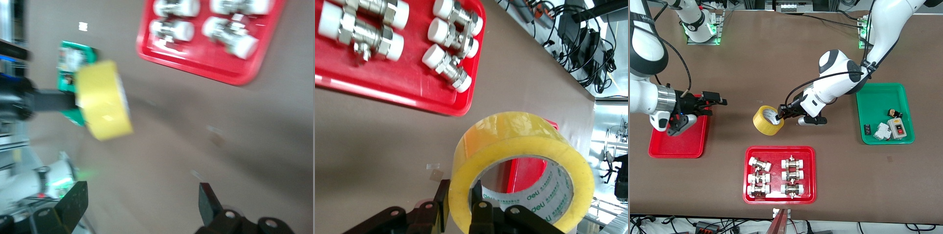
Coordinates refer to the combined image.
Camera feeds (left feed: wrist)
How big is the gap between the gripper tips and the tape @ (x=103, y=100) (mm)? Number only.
127
